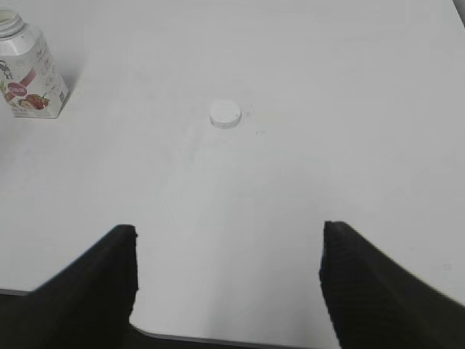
**Q: how far are the fingertips from the bottle at x=24, y=65?**
38.5 cm

**Would the cap at x=225, y=115 remain out ahead of the end effector after it moves 72 cm forward? Yes or no?**
no

